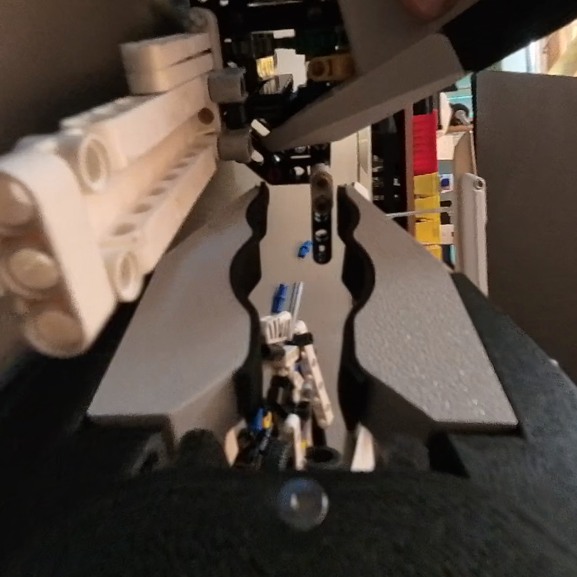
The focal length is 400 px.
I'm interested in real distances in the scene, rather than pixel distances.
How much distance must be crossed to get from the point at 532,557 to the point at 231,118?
0.11 m

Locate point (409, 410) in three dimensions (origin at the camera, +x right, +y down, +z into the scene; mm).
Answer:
(20, 19, 68)

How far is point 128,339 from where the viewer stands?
8.0cm

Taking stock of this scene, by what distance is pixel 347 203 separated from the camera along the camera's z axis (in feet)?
0.40

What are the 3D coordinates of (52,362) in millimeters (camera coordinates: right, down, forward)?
(-42, 12, 76)

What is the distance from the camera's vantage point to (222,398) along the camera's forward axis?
0.238 feet

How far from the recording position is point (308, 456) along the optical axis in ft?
0.87

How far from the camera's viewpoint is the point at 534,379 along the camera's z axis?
71 millimetres

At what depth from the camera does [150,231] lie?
0.07 meters

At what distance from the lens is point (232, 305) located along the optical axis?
0.09 metres

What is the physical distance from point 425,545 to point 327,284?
0.30 m

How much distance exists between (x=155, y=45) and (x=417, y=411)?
0.08 m

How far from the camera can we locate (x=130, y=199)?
70mm

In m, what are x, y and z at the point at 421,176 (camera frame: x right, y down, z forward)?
(0.591, -0.511, 1.726)

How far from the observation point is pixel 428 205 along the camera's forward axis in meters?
1.72

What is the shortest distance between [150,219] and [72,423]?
3.4 centimetres

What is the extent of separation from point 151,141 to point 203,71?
0.04 metres
